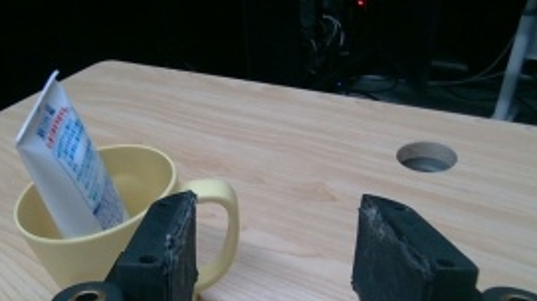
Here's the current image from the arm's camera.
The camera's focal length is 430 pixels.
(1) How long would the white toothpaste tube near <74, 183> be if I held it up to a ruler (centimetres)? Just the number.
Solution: 6.0
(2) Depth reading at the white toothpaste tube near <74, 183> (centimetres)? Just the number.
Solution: 18.5
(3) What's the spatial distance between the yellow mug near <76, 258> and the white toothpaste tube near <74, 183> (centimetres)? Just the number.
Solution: 4.0
